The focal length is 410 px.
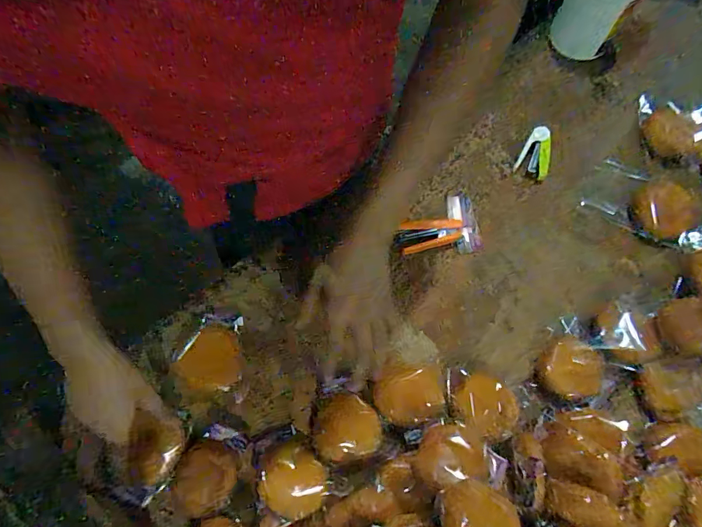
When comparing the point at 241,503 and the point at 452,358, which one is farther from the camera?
the point at 452,358

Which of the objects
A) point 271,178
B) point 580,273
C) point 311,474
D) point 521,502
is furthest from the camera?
point 580,273

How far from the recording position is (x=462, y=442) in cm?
48.2

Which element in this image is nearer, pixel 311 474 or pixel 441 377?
pixel 311 474

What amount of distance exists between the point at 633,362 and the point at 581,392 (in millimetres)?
81

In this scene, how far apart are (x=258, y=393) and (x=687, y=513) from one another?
537 mm

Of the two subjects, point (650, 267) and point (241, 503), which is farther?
point (650, 267)

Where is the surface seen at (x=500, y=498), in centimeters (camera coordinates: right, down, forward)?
(16.2, 25.4, 43.1)

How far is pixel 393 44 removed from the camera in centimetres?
47.3

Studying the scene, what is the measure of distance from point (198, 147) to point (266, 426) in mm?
351

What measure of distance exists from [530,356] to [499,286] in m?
0.106

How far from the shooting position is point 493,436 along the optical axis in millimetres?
481

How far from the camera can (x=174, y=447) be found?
49.5 cm

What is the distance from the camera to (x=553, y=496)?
431 millimetres

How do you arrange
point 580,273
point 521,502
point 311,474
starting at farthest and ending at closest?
point 580,273 → point 311,474 → point 521,502

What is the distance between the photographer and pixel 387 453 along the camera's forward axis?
488 millimetres

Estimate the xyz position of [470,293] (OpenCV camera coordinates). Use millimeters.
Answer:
(174, 44, 597)

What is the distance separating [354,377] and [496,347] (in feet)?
0.657

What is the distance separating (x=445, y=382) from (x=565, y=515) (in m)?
0.189

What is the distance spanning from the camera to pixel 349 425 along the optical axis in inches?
20.14

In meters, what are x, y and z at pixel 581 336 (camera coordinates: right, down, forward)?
(0.314, 0.100, 0.557)

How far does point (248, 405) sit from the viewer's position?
52.5 cm

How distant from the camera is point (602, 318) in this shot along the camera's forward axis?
0.561 m
